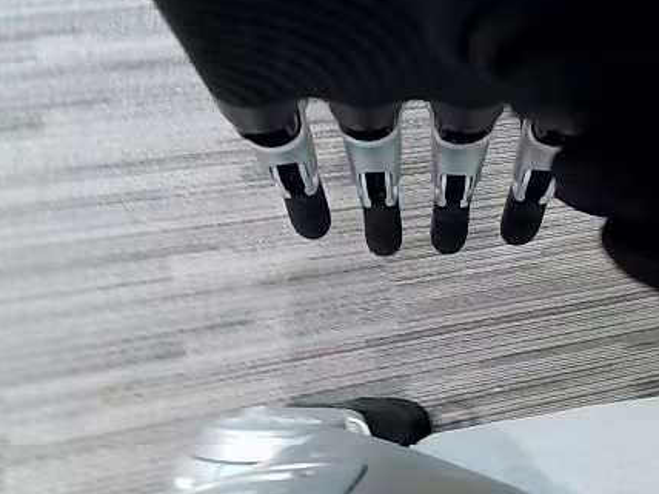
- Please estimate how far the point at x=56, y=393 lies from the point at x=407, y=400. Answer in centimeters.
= 36.5
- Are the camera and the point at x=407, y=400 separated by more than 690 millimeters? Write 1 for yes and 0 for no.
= 0
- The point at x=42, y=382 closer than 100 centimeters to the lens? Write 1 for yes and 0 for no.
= 1
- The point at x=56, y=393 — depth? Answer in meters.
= 0.532
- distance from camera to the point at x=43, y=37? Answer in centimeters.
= 64.2
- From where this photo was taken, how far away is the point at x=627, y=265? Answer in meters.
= 0.066
